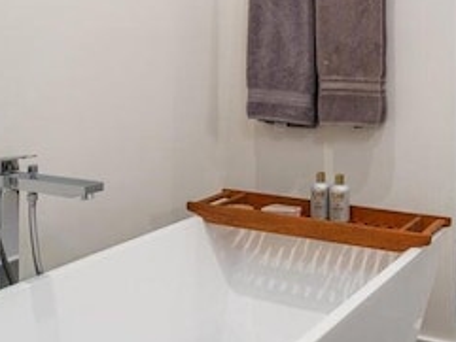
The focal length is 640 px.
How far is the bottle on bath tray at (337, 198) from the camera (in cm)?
201.9
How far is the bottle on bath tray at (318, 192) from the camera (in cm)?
203.7
